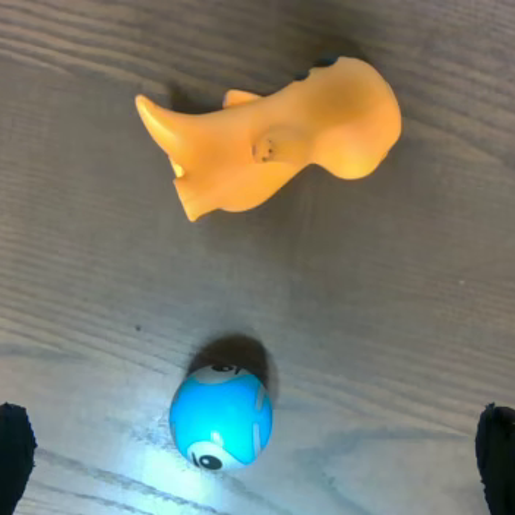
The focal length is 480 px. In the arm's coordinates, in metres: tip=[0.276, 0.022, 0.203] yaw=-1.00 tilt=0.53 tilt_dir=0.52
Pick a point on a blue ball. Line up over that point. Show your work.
Blue ball: pixel (221, 407)
Going straight down, the gripper lands at: (237, 341)
Gap right in the image: about -0.009 m
Gap up in the image: about -0.030 m
Image right, in the arm's axes = (cos(yaw), sin(yaw)) = (cos(-1.00), sin(-1.00)) = (0.540, -0.841)
Image up, in the arm's axes = (-sin(yaw), cos(yaw)) = (0.841, 0.540)
Move = gap right * image right + gap up * image up = -0.009 * (0.540, -0.841) + (-0.030) * (0.841, 0.540) = (-0.030, -0.009) m
Goal = tip + move = (0.276, 0.022) + (-0.030, -0.009) = (0.246, 0.013) m
Length of the move = sqrt((-0.030)^2 + (-0.009)^2) = 0.031 m
Already lined up (within 0.02 m)? 0.031 >= 0.02, so no
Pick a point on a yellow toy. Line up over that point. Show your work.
Yellow toy: pixel (325, 123)
Going straight down, the gripper lands at: (237, 341)
Gap right in the image: about 0.046 m
Gap up in the image: about 0.121 m
Image right, in the arm's axes = (cos(yaw), sin(yaw)) = (cos(-1.00), sin(-1.00)) = (0.540, -0.841)
Image up, in the arm's axes = (-sin(yaw), cos(yaw)) = (0.841, 0.540)
Move = gap right * image right + gap up * image up = 0.046 * (0.540, -0.841) + 0.121 * (0.841, 0.540) = (0.127, 0.027) m
Goal = tip + move = (0.276, 0.022) + (0.127, 0.027) = (0.403, 0.049) m
Length of the move = sqrt(0.127^2 + 0.027^2) = 0.130 m
Already lined up (within 0.02 m)? 0.130 >= 0.02, so no
